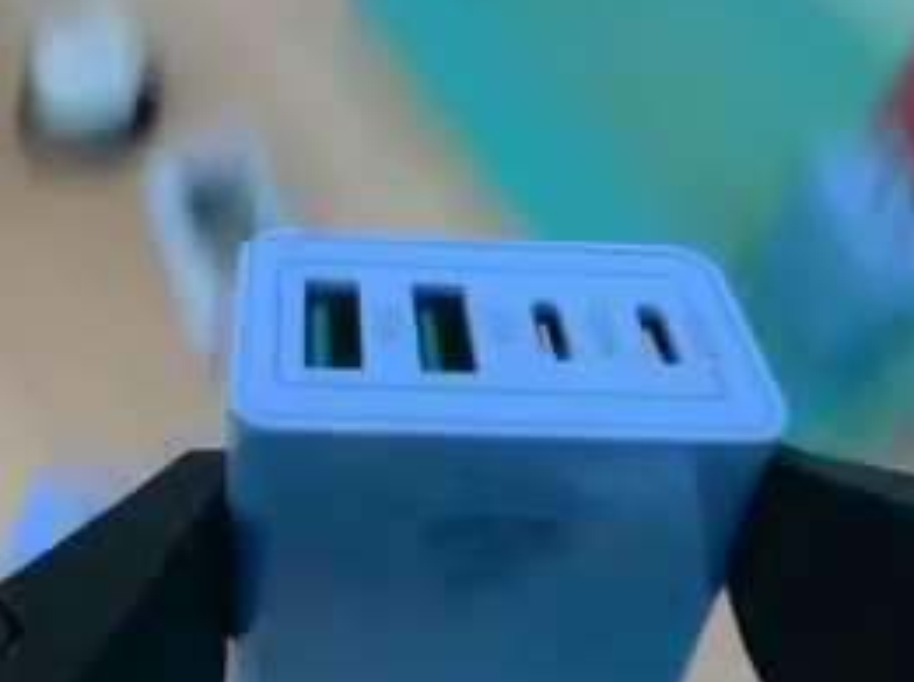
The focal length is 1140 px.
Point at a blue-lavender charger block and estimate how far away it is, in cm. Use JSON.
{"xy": [474, 505], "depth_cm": 9.0}
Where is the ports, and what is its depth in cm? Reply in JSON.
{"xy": [442, 334], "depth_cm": 9.6}
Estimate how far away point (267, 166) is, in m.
0.371
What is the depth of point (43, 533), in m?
0.243
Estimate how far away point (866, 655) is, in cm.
7.9
